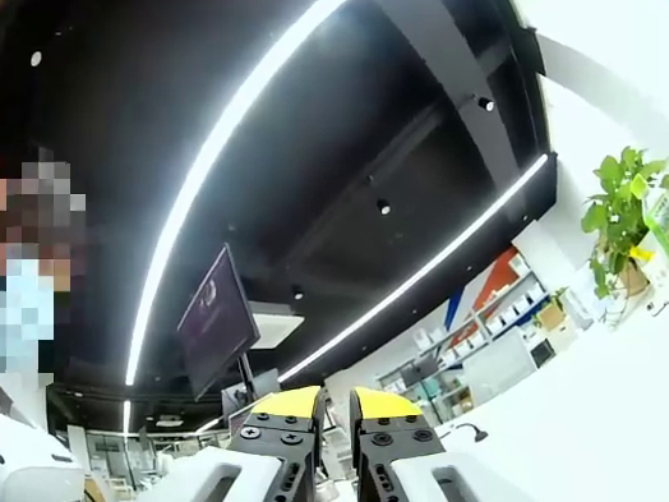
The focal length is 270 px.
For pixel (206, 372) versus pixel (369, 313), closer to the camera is pixel (206, 372).
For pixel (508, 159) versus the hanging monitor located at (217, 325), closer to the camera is the hanging monitor located at (217, 325).
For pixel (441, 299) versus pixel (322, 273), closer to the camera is pixel (322, 273).
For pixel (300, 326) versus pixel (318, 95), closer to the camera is pixel (318, 95).
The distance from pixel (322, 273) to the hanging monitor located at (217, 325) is 2.7 meters.
